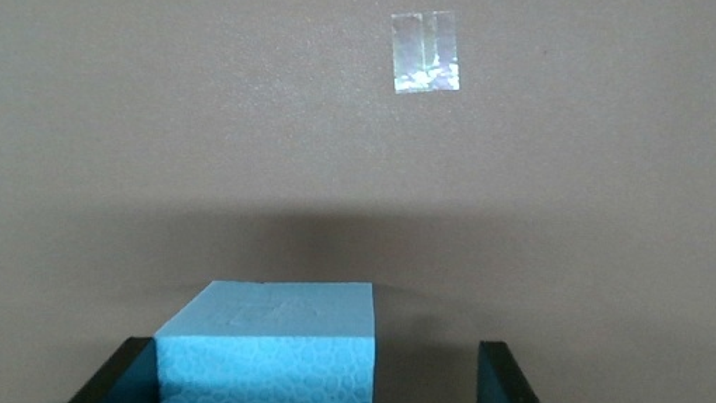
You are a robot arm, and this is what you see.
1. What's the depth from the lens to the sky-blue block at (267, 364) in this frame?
about 14.8 centimetres
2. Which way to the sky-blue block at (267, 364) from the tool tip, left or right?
left
